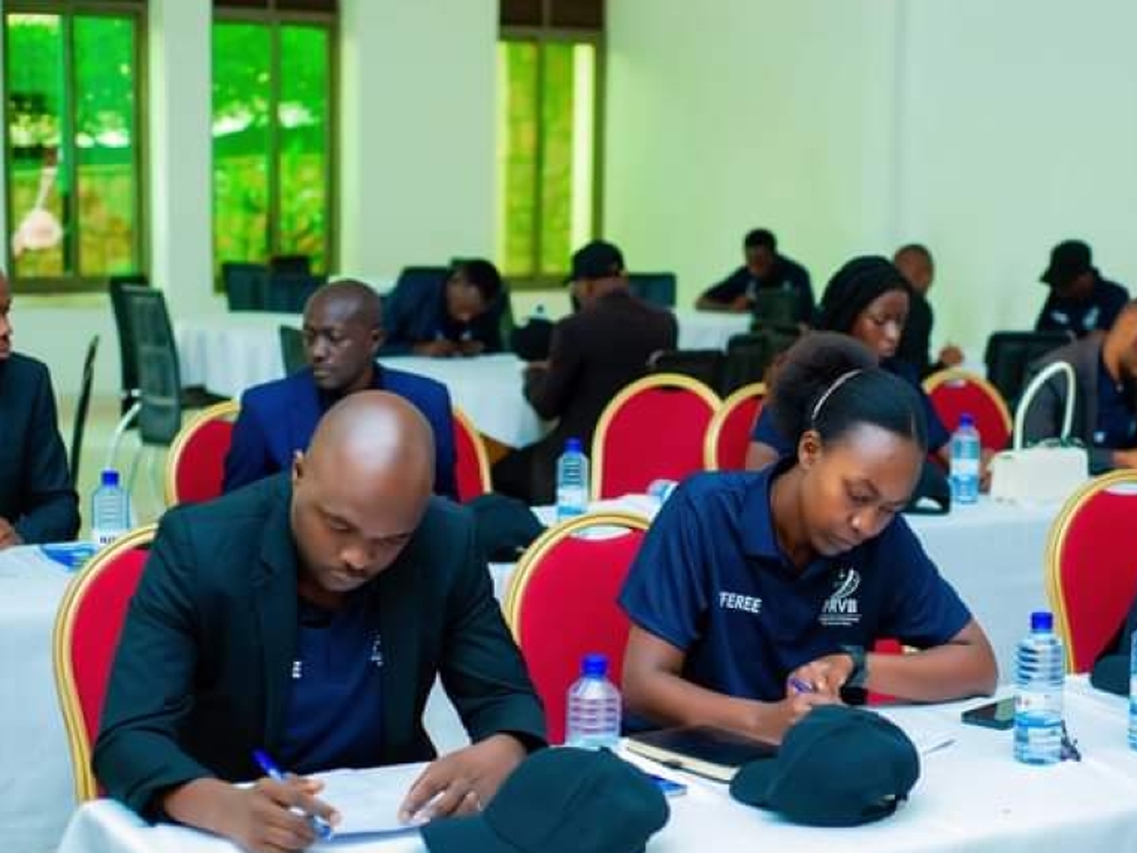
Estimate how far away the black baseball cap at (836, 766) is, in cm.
265.4
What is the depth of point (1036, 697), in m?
3.027
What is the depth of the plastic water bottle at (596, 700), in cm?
303.3
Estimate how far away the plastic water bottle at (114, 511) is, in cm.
458.8
